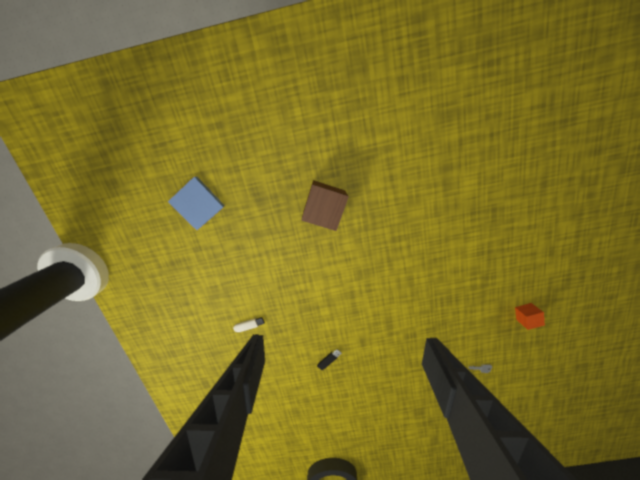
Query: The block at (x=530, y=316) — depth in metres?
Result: approximately 0.422 metres
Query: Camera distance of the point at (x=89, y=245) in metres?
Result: approximately 0.405 metres
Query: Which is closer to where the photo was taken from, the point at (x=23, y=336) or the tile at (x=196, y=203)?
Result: the tile at (x=196, y=203)
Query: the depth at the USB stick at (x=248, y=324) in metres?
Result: approximately 0.444 metres
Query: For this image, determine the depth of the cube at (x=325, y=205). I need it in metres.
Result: approximately 0.338 metres
